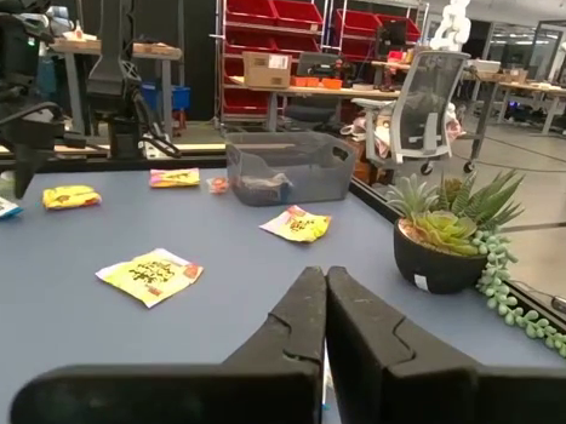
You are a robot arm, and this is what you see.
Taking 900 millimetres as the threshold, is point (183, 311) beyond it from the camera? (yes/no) no
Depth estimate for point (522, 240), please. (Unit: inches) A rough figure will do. 100 inches
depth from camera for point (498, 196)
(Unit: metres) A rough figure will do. 0.39 metres
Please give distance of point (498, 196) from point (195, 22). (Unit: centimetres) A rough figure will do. 385 centimetres
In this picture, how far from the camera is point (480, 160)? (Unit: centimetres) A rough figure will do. 433 centimetres
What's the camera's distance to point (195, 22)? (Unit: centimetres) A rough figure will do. 366 centimetres
